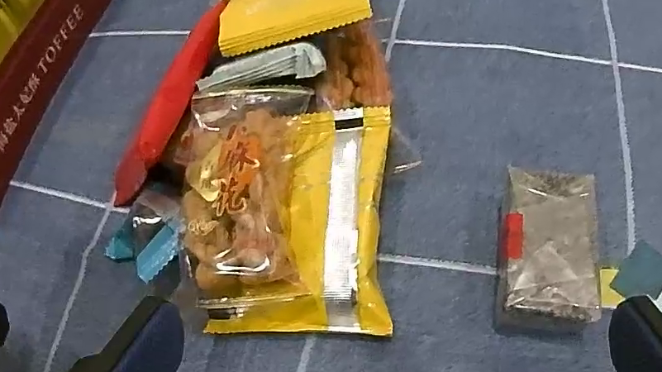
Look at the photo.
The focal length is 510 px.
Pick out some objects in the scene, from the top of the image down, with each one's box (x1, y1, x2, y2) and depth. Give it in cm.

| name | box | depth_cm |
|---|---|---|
| clear snack bag | [316, 20, 421, 174] | 24.6 |
| silver snack packet | [196, 42, 326, 93] | 22.6 |
| clear snack bag | [165, 88, 312, 305] | 19.1 |
| yellow snack packet | [205, 107, 393, 336] | 19.6 |
| silver snack packet | [496, 167, 602, 330] | 17.1 |
| blue candy wrapper | [104, 184, 183, 284] | 19.5 |

